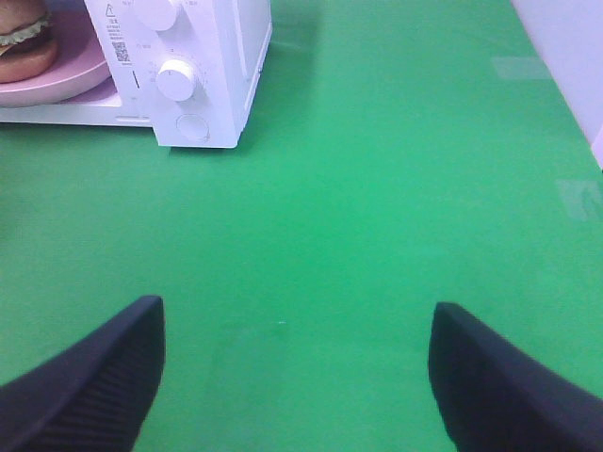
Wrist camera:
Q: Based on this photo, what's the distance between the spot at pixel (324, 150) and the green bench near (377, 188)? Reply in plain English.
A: About 8.3 cm, straight-line.
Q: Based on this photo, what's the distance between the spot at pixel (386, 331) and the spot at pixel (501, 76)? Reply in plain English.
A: About 41.0 cm, straight-line.
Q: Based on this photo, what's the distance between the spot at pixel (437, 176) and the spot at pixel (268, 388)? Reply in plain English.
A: About 28.2 cm, straight-line.
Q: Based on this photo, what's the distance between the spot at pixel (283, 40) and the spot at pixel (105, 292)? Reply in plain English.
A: About 46.0 cm, straight-line.
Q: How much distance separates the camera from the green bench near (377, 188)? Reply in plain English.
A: It's 49.6 cm away.
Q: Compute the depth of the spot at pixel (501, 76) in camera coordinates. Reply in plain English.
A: 62.3 cm, roughly.
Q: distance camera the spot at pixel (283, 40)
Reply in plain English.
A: The camera is 70.9 cm from the spot at pixel (283, 40).
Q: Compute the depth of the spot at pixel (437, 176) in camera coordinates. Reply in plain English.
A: 50.5 cm from the camera.
